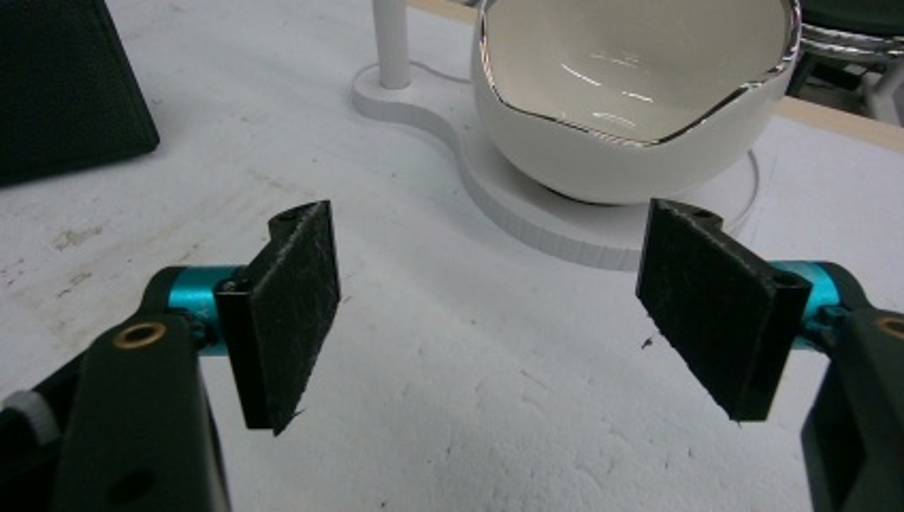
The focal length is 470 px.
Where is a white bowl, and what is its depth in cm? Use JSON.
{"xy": [630, 97], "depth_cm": 25.5}
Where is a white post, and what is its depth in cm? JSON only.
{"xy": [389, 37], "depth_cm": 28.3}
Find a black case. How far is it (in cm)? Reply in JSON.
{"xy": [62, 92], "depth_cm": 24.1}
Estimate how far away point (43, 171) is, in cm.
26.1
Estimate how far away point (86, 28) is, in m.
0.226
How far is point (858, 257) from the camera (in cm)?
22.9
